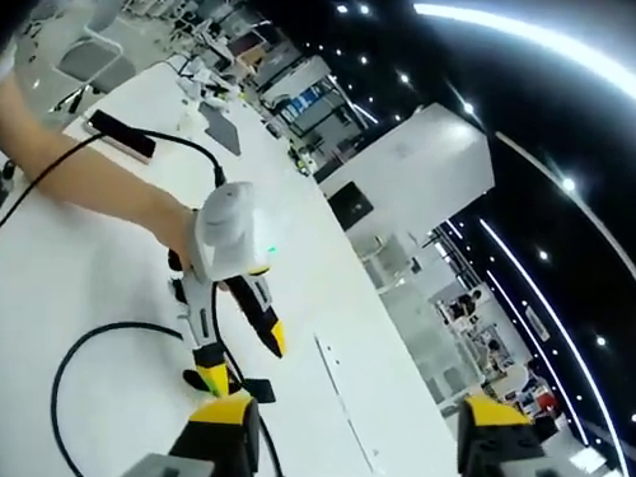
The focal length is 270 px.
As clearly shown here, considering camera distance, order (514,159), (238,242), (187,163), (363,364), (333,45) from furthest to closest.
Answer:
1. (333,45)
2. (514,159)
3. (363,364)
4. (187,163)
5. (238,242)

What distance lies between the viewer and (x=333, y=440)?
0.33 meters

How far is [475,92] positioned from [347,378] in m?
3.65

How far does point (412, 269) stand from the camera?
2695mm

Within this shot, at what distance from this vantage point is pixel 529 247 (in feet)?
11.53

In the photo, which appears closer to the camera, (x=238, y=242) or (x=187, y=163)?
(x=238, y=242)

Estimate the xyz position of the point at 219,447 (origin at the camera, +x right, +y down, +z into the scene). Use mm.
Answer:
(-34, 62, 60)

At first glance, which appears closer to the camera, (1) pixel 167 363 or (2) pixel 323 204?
(1) pixel 167 363

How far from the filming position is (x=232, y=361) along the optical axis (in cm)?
30.5

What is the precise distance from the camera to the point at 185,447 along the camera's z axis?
0.06 meters

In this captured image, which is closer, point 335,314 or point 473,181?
point 335,314

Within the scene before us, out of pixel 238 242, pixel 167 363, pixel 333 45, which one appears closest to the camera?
pixel 238 242

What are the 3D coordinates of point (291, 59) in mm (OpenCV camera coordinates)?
(-648, -3615, 4494)

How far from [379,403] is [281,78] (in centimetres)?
542.2

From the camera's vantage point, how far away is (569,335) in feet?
9.64

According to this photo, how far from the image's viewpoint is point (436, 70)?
298.4 cm

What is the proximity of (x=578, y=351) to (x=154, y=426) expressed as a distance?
573.3cm

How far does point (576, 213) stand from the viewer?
2.17 meters

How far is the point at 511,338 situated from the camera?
12.154 ft

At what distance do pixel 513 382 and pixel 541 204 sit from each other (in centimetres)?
282.2

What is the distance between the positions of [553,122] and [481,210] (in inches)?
105.64

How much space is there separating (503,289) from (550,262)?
132.3cm

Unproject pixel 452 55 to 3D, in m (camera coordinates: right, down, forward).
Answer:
(1.558, -2.417, 2.502)
